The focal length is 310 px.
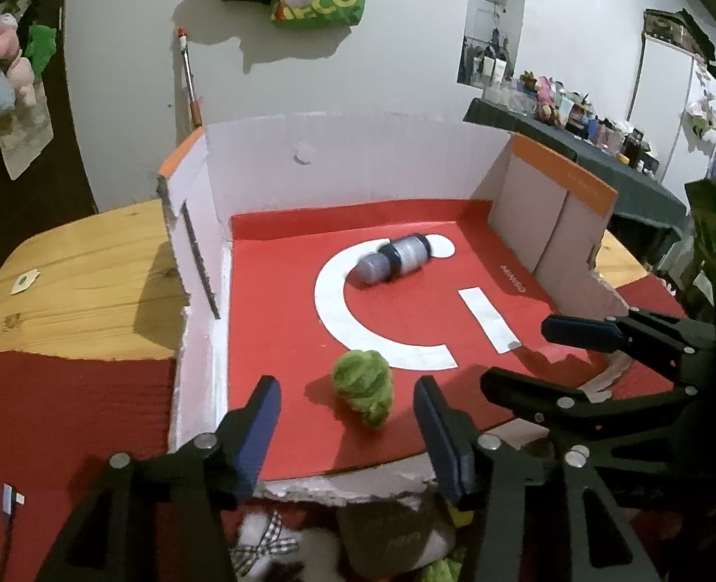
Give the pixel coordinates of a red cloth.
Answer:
[44,408]

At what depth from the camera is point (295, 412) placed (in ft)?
0.461

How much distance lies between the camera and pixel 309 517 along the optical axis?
0.107m

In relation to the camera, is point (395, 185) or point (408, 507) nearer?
point (408, 507)

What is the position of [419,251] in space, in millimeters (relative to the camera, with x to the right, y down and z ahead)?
(44, -28, 218)

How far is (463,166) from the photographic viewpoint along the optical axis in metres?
0.246

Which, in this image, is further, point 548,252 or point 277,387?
point 548,252

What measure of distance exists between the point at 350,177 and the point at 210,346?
163mm

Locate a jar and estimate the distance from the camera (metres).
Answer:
[391,534], 0.092 metres

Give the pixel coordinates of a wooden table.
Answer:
[74,277]

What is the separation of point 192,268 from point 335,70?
1150 mm

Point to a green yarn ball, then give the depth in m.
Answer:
[364,391], 0.128 m

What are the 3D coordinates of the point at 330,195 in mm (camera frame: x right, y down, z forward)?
(-22, -77, 238)

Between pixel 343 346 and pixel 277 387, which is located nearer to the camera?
pixel 277 387

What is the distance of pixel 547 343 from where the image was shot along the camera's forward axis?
0.597ft

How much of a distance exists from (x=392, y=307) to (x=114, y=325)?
20.6 cm

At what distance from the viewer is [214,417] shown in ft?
0.428

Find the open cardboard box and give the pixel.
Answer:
(346, 171)

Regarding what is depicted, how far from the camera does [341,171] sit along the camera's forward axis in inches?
8.98

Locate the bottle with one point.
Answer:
(397, 257)

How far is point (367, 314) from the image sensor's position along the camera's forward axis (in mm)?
195

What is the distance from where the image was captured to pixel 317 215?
24.3cm

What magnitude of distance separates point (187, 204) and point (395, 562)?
0.615ft
